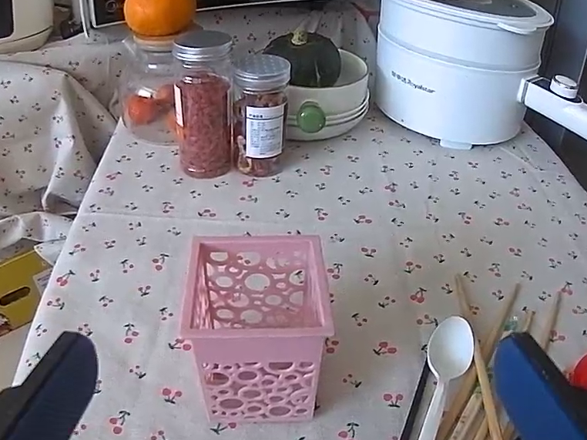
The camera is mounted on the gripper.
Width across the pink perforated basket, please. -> 74 millimetres
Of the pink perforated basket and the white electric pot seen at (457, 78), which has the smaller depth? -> The pink perforated basket
